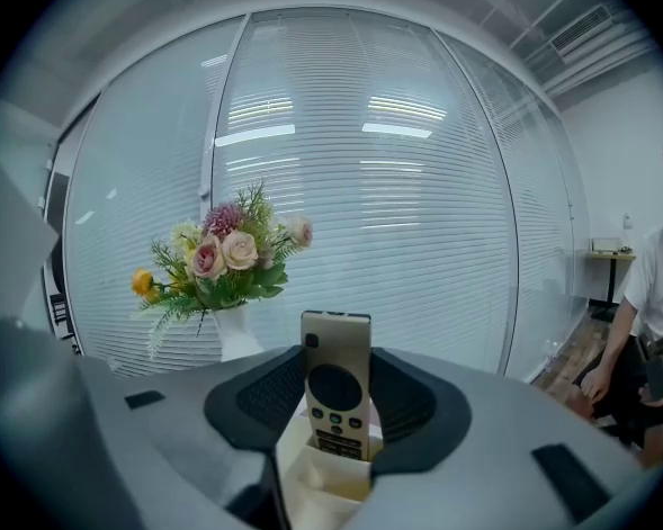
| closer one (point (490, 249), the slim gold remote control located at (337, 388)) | slim gold remote control located at (337, 388) |
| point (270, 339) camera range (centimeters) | 42.3 |
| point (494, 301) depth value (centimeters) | 48.7 |
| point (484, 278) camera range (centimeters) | 47.3 |
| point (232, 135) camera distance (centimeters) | 38.1 |
